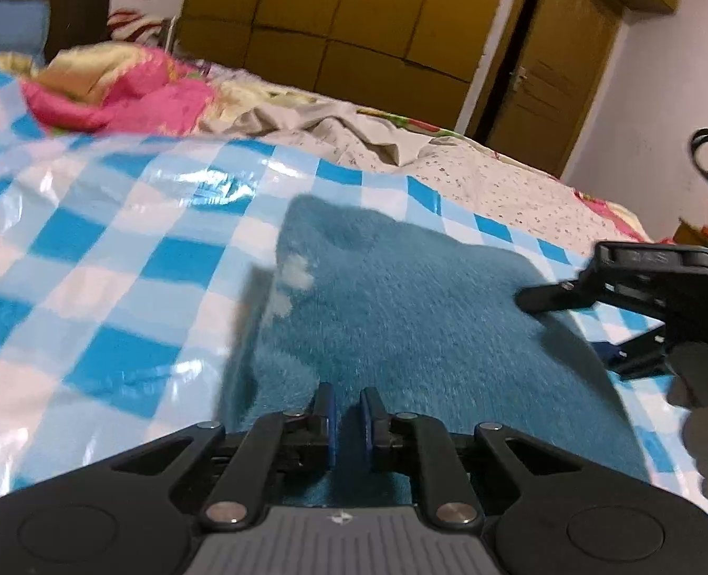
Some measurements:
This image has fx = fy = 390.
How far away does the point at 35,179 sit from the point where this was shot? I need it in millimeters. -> 252 millimeters, roughly.
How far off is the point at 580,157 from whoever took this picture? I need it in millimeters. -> That's 2590 millimeters.
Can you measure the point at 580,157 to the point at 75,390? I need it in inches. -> The distance is about 129.3 inches.
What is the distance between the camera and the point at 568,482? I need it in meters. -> The depth is 0.063 meters.
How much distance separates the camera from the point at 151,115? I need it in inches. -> It's roughly 19.5 inches from the lens.
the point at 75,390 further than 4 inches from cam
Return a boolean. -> true
